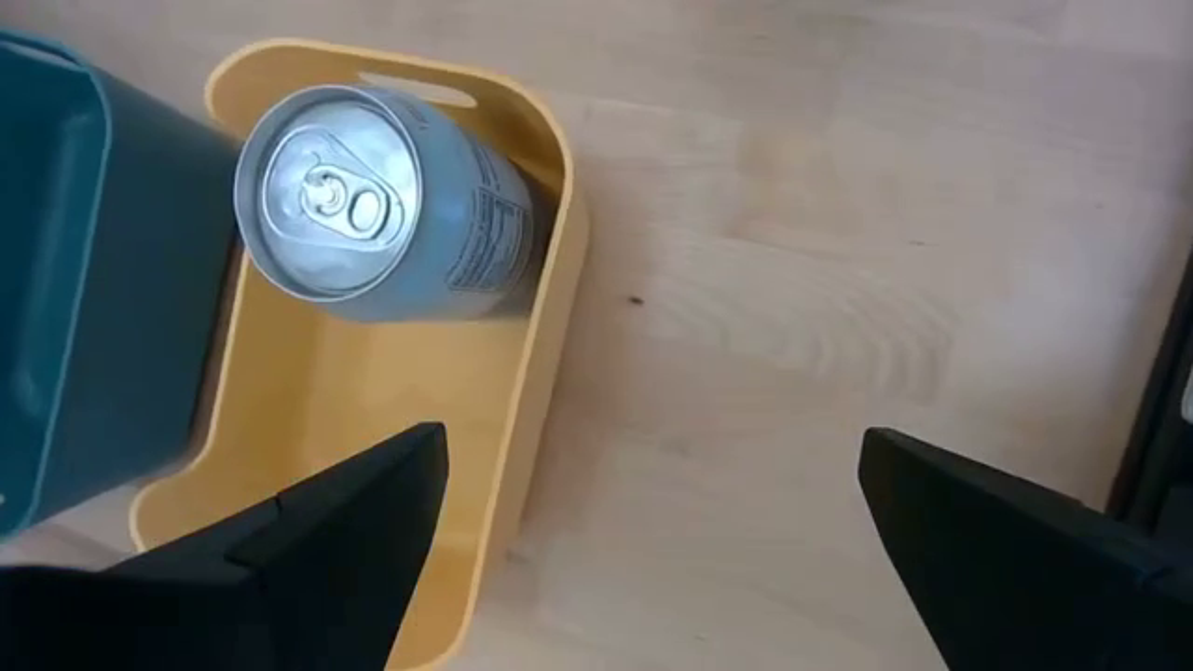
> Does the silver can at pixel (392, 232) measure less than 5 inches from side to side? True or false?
true
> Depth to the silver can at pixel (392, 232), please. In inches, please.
approximately 5.9 inches
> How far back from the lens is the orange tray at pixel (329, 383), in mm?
approximately 291 millimetres
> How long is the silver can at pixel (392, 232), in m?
approximately 0.084 metres
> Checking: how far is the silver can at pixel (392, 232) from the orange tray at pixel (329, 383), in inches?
approximately 6.6 inches
